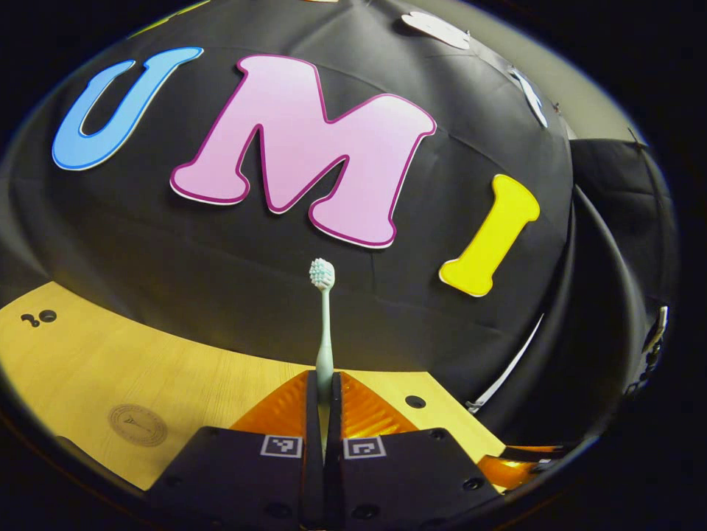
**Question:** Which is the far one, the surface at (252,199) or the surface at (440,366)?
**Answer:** The surface at (440,366).

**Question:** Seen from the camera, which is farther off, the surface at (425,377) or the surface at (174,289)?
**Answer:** The surface at (425,377).

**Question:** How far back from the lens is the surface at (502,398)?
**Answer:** Approx. 22 inches.

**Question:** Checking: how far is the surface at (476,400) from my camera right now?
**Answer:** Approx. 27 inches.

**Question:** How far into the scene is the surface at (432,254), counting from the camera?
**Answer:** Approx. 17 inches.

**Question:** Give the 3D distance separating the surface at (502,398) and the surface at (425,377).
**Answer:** Approx. 13 inches.

